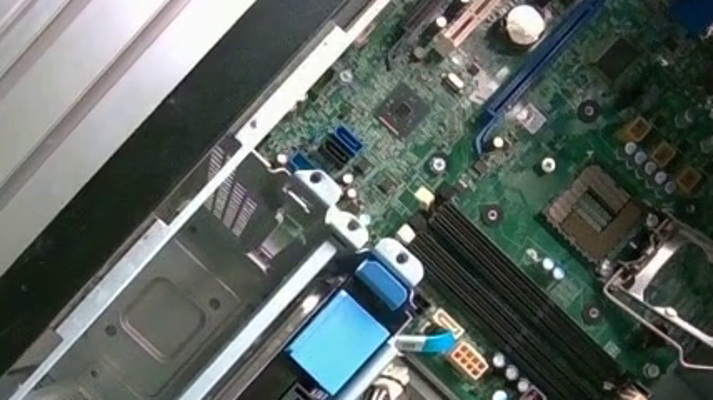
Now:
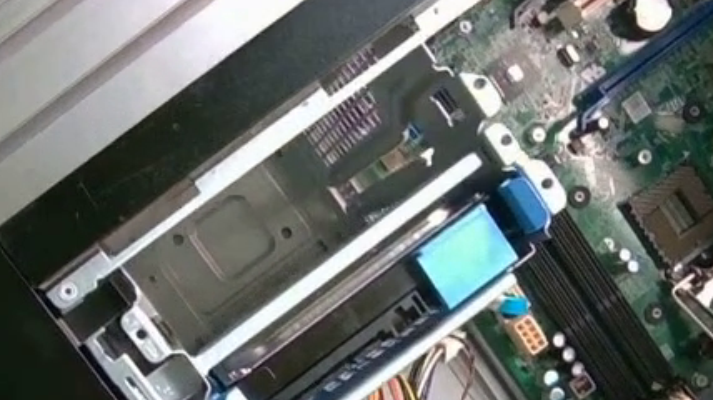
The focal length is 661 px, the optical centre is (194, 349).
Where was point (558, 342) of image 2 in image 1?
[499, 362]
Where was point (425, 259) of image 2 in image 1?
[298, 353]
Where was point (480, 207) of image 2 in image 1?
[341, 293]
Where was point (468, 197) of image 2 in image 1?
[335, 279]
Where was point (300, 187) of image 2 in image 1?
[219, 257]
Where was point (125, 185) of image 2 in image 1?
out of view
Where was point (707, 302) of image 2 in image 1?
[640, 294]
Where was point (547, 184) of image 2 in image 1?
[402, 258]
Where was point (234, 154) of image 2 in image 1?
[88, 296]
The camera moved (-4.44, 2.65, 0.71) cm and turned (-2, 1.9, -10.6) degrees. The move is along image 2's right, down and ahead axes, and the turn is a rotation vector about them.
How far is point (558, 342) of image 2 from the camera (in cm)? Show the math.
In image 1: (499, 362)
Lens distortion: small
Without the rotation = (499, 362) rotated by (2, -1.9, 10.6) degrees = (467, 392)
Shift in x = 467 − 558 = -91 px
Pixels from centre = 467 − 194 = 273 px
Depth = (focal length × move right − pixels from centre × move ahead) / shift = (661 × (-4.44) − 273 × 0.71) / (-91) = (-2934.84 − 193.83) / (-91) = -3128.67 / (-91) = 34.4 cm
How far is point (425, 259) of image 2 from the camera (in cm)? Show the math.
In image 1: (298, 353)
Lens distortion: small
Without the rotation = (298, 353) rotated by (2, -1.9, 10.6) degrees = (275, 347)
Shift in x = 275 − 425 = -150 px
Pixels from centre = 275 − 194 = 81 px
Depth = (focal length × move right − pixels from centre × move ahead) / shift = (661 × (-4.44) − 81 × 0.71) / (-150) = (-2934.84 − 57.51) / (-150) = -2992.35 / (-150) = 19.9 cm
